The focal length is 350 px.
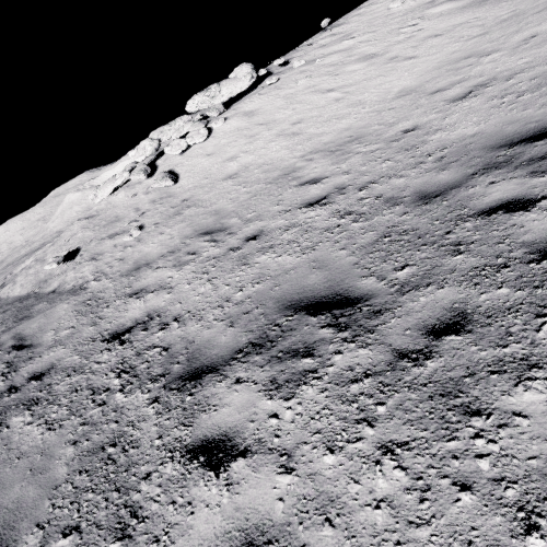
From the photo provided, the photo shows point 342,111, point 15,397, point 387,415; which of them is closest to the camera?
point 387,415

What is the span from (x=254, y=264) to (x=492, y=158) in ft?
12.8

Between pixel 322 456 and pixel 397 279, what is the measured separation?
209cm

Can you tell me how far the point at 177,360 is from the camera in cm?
451

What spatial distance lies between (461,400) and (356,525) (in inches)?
43.4

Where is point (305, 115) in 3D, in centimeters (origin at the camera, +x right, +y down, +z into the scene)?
(100, -482, 1097)

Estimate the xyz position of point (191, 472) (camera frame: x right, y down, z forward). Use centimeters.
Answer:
(-71, 174, 299)

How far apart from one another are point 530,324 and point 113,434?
4.21 m

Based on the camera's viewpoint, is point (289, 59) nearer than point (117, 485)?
No

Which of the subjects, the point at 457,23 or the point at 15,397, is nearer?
the point at 15,397

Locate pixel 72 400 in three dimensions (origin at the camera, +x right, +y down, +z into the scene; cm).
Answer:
(-271, 173, 469)

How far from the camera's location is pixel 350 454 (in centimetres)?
247

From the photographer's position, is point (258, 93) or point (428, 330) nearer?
point (428, 330)

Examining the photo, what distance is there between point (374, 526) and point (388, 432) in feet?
2.02

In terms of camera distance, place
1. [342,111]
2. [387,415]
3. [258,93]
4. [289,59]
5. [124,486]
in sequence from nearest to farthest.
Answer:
[387,415], [124,486], [342,111], [258,93], [289,59]

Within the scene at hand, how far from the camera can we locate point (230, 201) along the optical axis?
8525 mm

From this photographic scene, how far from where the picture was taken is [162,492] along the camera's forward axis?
9.70 ft

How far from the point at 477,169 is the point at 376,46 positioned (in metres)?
10.4

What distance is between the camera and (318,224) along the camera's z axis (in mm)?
5906

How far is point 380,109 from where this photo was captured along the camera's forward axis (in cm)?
932

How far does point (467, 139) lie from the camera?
6122mm

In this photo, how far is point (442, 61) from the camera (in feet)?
33.1

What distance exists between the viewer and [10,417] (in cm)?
484
